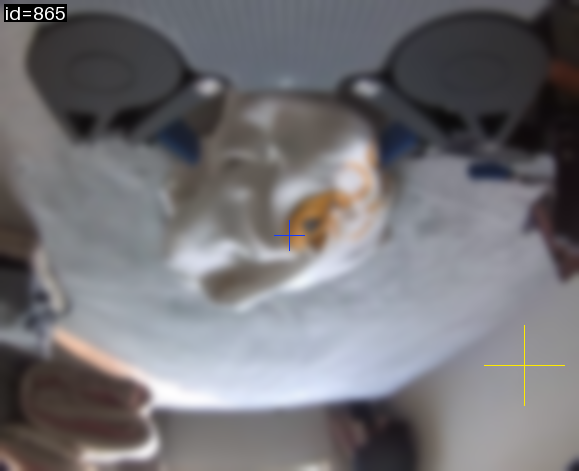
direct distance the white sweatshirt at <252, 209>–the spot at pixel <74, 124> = 11.1 cm
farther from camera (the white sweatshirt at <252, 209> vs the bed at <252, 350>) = the bed
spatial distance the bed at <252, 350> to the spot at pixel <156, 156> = 46.2 cm
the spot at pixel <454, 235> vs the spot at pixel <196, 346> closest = the spot at pixel <454, 235>
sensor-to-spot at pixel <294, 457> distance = 177.5 cm
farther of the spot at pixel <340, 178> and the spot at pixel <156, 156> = the spot at pixel <156, 156>
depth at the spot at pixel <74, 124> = 6.3 cm
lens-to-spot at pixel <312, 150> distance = 11.8 cm
